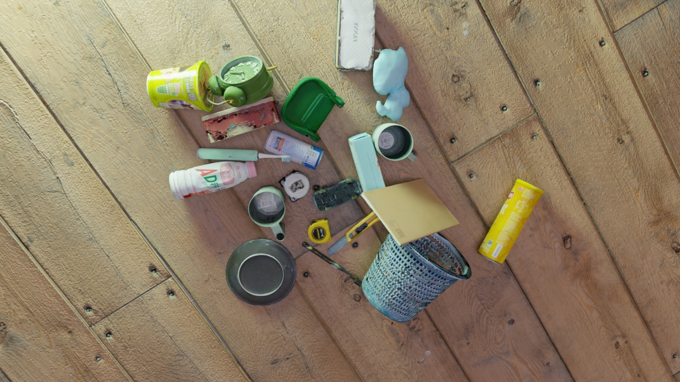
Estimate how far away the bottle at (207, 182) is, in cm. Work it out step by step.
Endpoints: (169, 187), (256, 168)
Actual size: about 20.8 cm
Size in the image = sqrt((256 - 169)^2 + (187 - 168)^2) = 89 px
Focal length: about 490 px
Distance = focal length * actual size / size in the image = 490 * 20.8 / 89 = 114.5 cm
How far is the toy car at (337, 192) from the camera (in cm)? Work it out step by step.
Endpoints: (314, 202), (360, 186)
Actual size: about 12.1 cm
Size in the image = sqrt((360 - 314)^2 + (202 - 186)^2) = 49 px
Distance = focal length * actual size / size in the image = 490 * 12.1 / 49 = 121.0 cm
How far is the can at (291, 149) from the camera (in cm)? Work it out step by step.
Endpoints: (267, 138), (320, 160)
Actual size: about 13.7 cm
Size in the image = sqrt((320 - 267)^2 + (160 - 138)^2) = 57 px
Distance = focal length * actual size / size in the image = 490 * 13.7 / 57 = 117.8 cm
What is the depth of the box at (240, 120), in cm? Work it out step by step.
Endpoints: (205, 130), (276, 108)
Actual size: about 17.1 cm
Size in the image = sqrt((276 - 205)^2 + (130 - 108)^2) = 74 px
Distance = focal length * actual size / size in the image = 490 * 17.1 / 74 = 113.2 cm
